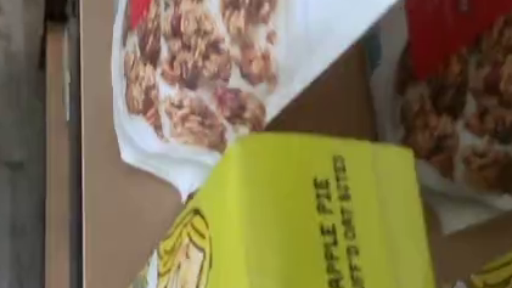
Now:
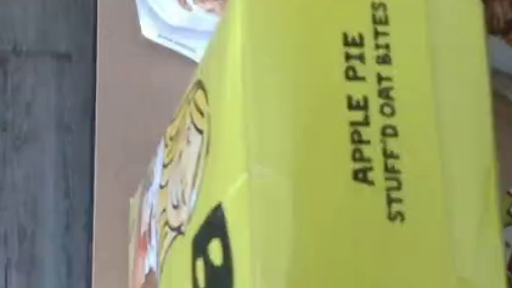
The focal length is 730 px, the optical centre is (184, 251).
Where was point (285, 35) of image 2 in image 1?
[271, 180]
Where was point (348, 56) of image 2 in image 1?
[318, 195]
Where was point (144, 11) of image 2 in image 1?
[124, 141]
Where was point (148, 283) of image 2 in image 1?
out of view
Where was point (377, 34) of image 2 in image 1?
[338, 179]
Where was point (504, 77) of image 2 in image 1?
[430, 192]
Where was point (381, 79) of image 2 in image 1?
[343, 212]
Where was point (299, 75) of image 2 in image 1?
[283, 210]
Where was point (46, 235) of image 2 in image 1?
out of view
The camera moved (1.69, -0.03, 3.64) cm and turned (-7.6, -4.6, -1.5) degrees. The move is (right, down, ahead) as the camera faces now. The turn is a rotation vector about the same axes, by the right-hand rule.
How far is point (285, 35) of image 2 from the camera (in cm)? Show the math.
Same point in image 1: (271, 180)
Lens distortion: small
Without the rotation = (271, 180) rotated by (7.6, 4.6, 1.5) degrees = (337, 82)
Shift in x = 337 - 285 = 52 px
Pixels from centre = 337 - 184 = 153 px
Depth = (focal length × move right - pixels from centre × move ahead) / shift = (730 × 1.69 - 153 × 3.64) / 52 = (1233.7 - 556.92) / 52 = 676.78 / 52 = 13.0 cm
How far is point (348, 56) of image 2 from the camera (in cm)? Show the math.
Same point in image 1: (318, 195)
Lens distortion: small
Without the rotation = (318, 195) rotated by (7.6, 4.6, 1.5) degrees = (386, 98)
Shift in y = 98 - 56 = 42 px
Pixels from centre = 98 - 251 = -153 px
Depth = (focal length × move down - pixels from centre × move ahead) / shift = (730 × (-0.03) - (-153) × 3.64) / 42 = (-21.9 - (-556.92)) / 42 = 535.02 / 42 = 12.7 cm
